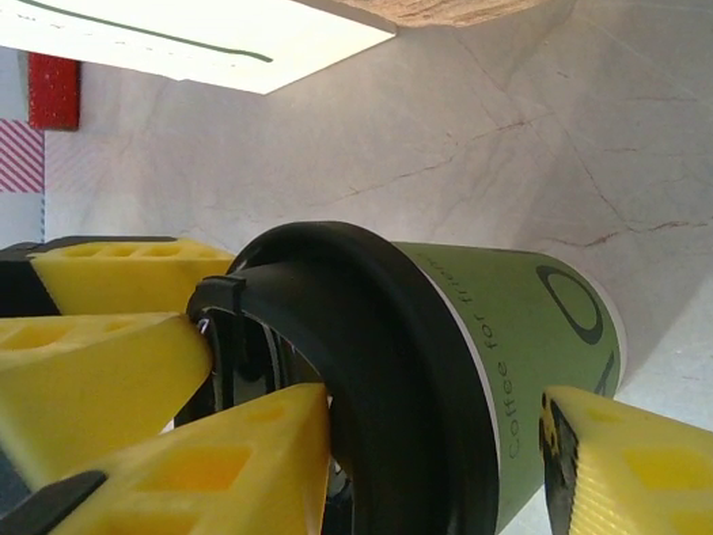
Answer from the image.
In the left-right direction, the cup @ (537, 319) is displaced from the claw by 23 mm right.
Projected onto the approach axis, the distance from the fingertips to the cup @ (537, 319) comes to 32 mm.
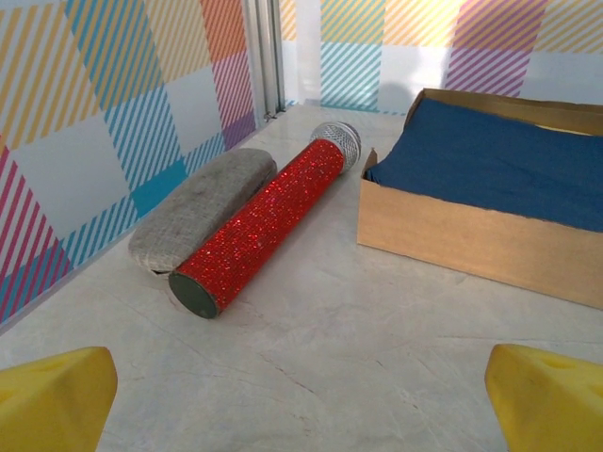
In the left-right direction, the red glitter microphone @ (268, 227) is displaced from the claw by 19 mm left.
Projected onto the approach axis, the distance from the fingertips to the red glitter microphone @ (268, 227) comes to 162 mm.
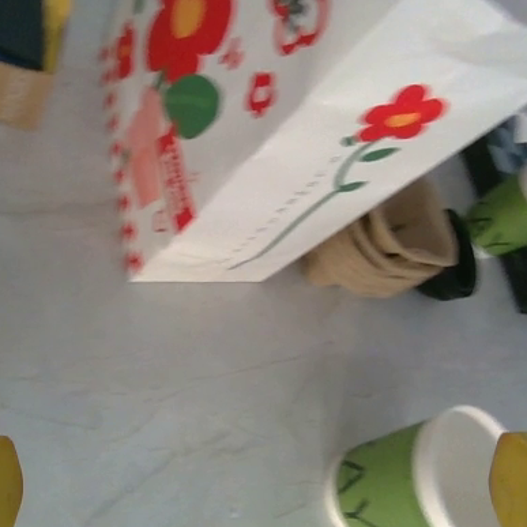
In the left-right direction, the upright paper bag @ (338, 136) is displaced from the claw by 41 mm right.
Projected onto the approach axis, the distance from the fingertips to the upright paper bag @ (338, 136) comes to 179 mm.
